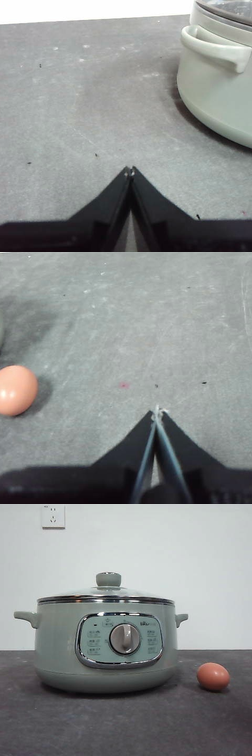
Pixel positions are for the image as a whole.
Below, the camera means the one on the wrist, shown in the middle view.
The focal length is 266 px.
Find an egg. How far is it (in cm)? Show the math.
Pixel: (13, 390)
Edges: (1, 413), (24, 367)
Size in pixels = √((24 − 1)² + (413 − 367)²) = 51 px
Real size ≈ 5.1 cm
Distance = focal length × real size / size in pixels = 266 × 5.1 / 51 = 26.6 cm
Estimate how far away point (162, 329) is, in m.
0.37
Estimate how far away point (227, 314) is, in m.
0.39
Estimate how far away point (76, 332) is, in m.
0.38
